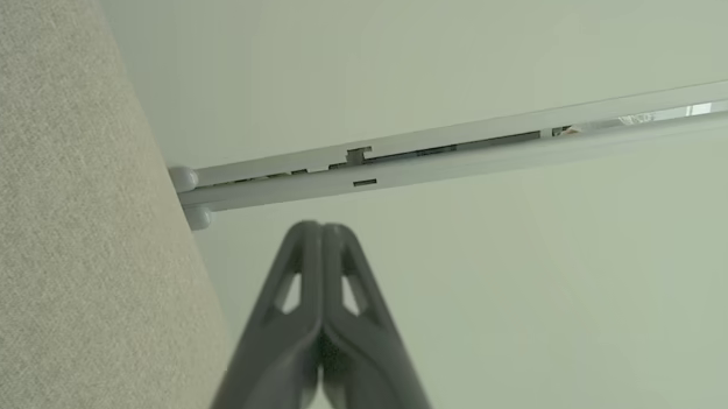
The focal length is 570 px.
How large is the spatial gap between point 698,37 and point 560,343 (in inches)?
19.58

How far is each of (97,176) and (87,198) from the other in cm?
1.9

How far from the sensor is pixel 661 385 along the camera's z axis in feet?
3.317

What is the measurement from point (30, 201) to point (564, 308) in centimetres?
85.2

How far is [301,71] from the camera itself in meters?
0.753

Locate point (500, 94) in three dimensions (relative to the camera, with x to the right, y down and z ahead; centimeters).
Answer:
(17.7, -14.4, 77.2)

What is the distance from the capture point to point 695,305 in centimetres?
93.1

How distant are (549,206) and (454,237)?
5.49 inches

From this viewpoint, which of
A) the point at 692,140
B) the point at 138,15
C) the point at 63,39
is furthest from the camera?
the point at 692,140

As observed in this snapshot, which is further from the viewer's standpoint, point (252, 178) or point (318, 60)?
point (252, 178)

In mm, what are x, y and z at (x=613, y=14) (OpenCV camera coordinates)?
(301, -231, 724)

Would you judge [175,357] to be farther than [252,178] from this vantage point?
No

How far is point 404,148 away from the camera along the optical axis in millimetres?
808

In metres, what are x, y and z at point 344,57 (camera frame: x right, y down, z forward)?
(-0.026, -0.192, 0.745)

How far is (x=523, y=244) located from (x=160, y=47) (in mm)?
593

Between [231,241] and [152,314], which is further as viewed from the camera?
[231,241]

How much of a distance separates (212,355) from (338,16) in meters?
0.462

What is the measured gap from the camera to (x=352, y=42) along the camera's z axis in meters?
0.736

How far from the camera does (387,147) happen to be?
0.806 meters

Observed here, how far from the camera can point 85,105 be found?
0.993ft

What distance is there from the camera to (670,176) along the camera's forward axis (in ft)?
2.717

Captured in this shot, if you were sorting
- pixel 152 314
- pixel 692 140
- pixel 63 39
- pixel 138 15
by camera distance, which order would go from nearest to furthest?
pixel 63 39
pixel 152 314
pixel 138 15
pixel 692 140

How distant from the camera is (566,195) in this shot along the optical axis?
33.19 inches
